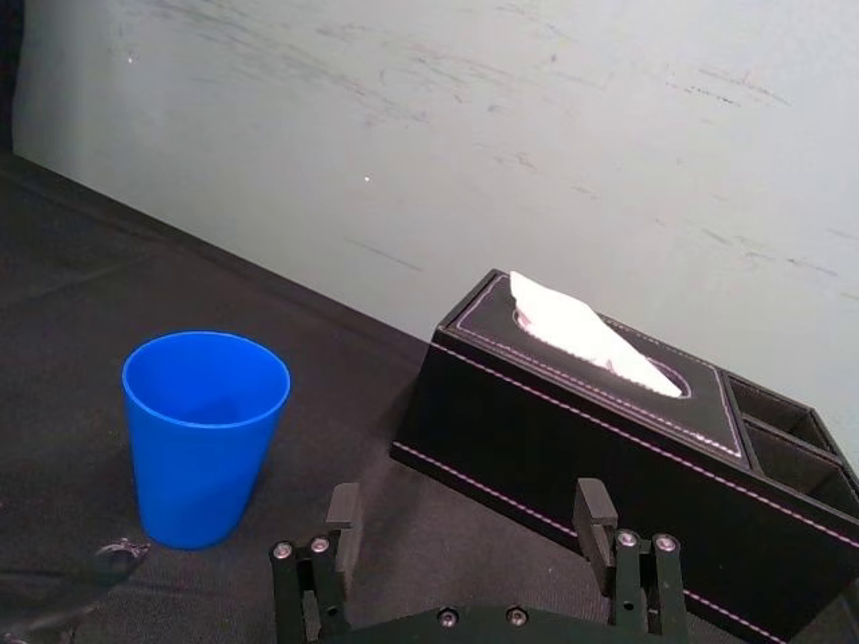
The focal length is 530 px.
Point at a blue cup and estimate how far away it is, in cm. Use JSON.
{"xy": [204, 436], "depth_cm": 19.0}
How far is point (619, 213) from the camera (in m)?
0.607
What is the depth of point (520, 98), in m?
0.599
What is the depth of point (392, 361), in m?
0.417
